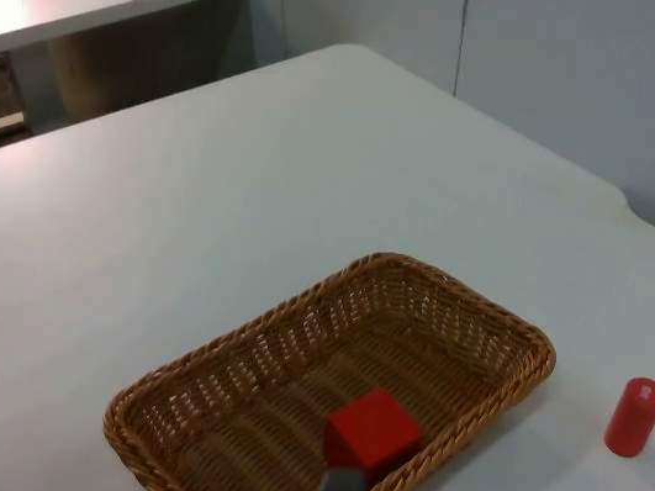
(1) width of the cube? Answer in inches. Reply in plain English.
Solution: Something like 2.7 inches.
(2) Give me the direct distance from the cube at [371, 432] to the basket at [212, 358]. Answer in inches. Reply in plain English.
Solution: Straight line: 5.4 inches.
